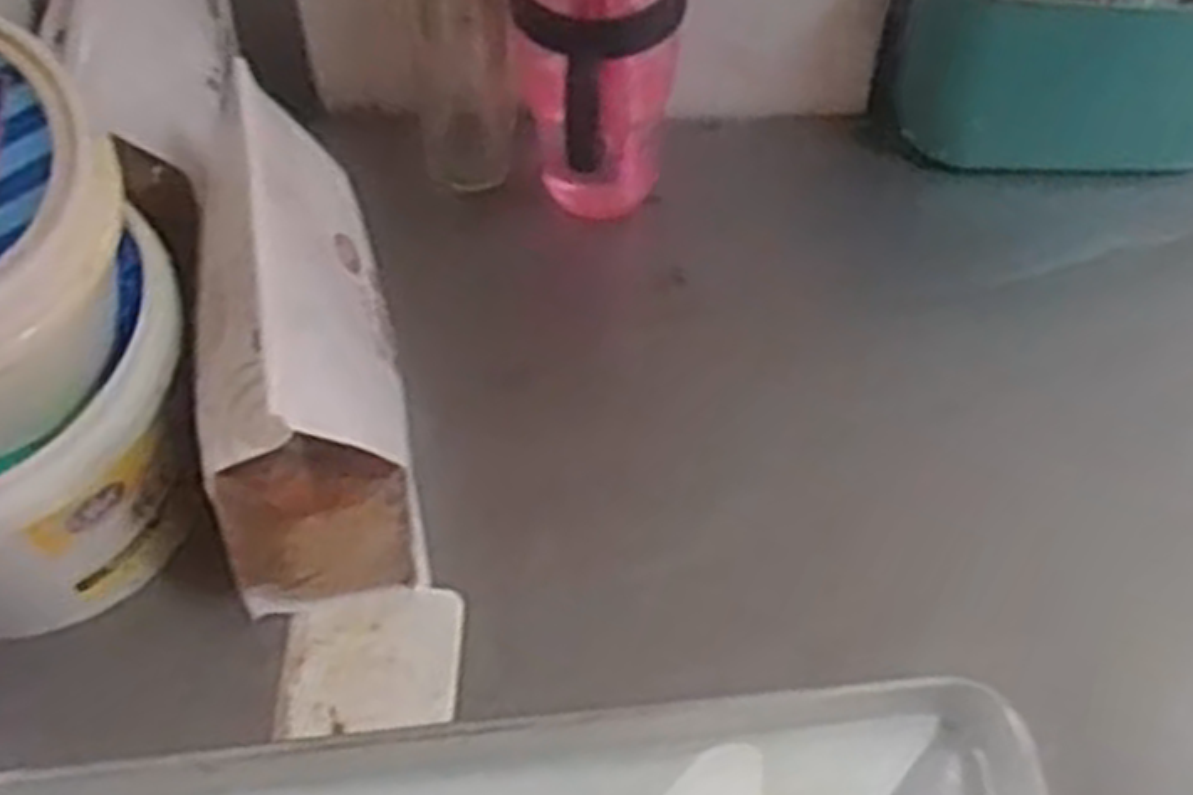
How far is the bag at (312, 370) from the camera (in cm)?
70.9
